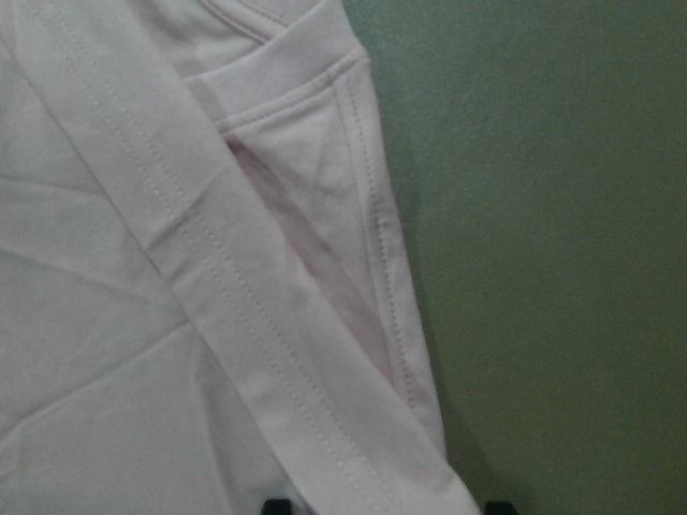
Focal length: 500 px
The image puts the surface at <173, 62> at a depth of 154mm.
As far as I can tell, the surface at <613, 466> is 143mm from the camera.
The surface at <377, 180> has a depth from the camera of 148mm.
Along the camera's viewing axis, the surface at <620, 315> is 146mm out.
